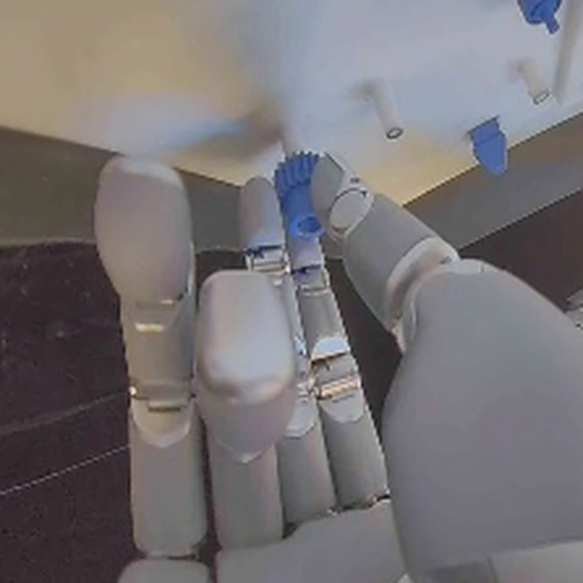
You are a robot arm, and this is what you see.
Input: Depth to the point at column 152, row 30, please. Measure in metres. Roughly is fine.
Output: About 0.08 metres
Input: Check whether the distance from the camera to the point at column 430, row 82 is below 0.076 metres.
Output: No
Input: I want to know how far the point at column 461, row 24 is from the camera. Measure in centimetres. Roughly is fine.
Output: About 10 centimetres
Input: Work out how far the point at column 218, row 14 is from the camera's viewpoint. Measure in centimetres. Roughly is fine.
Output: About 8 centimetres
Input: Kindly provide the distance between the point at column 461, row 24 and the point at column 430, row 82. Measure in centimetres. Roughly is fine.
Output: About 3 centimetres
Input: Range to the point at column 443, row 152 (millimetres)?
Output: About 199 millimetres
